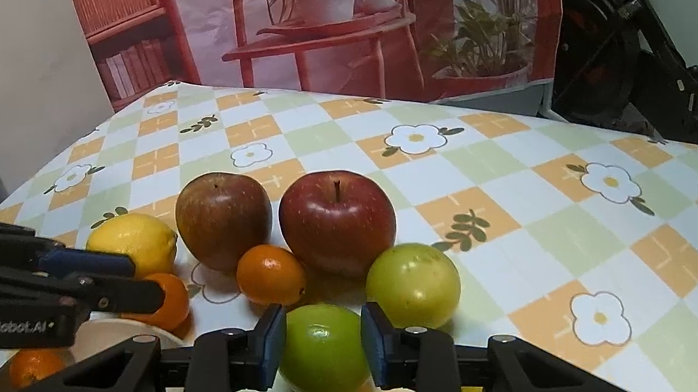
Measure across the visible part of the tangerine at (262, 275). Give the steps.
Real size ~ 4.1 cm
Opposite edges: (235, 275), (305, 275)
Size in the image = 305 - 235 = 70 px
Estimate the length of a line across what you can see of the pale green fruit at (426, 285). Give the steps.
Real size ~ 4.8 cm
Opposite edges: (365, 284), (461, 286)
Size in the image = sqrt((461 - 365)**2 + (286 - 284)**2) = 96 px
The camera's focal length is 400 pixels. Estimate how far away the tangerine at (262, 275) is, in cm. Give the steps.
Distance = focal length * real size / size in the image = 400 * 4.1 / 70 = 23.4 cm
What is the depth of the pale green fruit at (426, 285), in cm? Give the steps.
Distance = focal length * real size / size in the image = 400 * 4.8 / 96 = 20.0 cm
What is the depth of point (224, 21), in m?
0.775
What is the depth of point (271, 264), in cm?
22.0
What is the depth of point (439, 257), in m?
0.191
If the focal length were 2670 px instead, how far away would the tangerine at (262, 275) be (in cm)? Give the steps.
Distance = focal length * real size / size in the image = 2670 * 4.1 / 70 = 156.4 cm
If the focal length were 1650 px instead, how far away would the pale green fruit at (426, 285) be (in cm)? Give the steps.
Distance = focal length * real size / size in the image = 1650 * 4.8 / 96 = 82.5 cm
